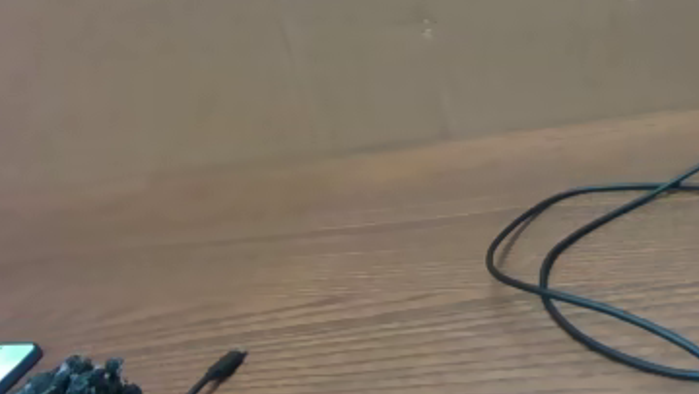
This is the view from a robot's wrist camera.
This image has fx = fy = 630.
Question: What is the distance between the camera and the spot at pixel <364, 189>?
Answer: Roughly 59.9 centimetres from the viewpoint.

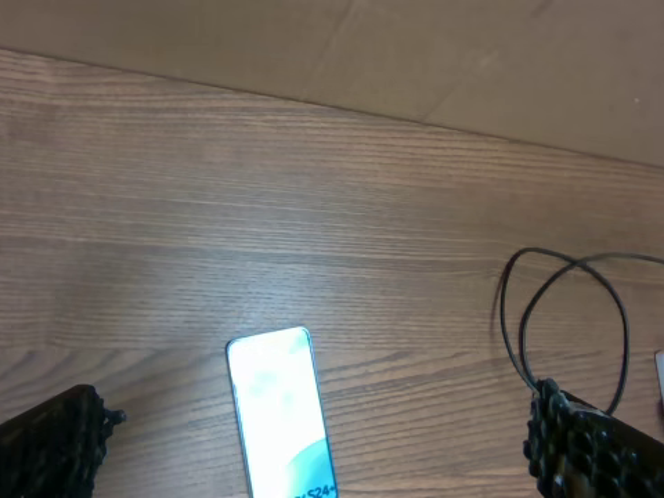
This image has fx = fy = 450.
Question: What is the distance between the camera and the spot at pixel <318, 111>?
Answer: Roughly 47.6 centimetres from the viewpoint.

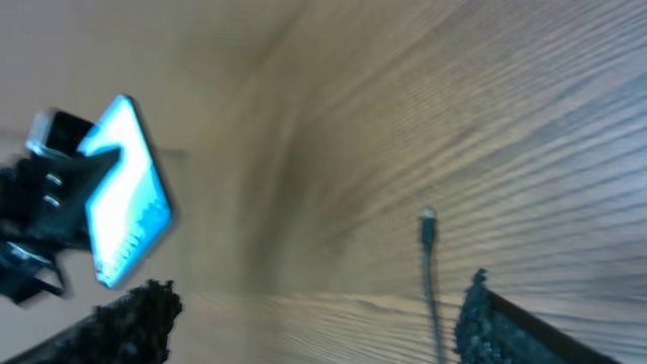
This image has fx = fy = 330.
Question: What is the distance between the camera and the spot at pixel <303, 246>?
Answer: Roughly 41.7 centimetres from the viewpoint.

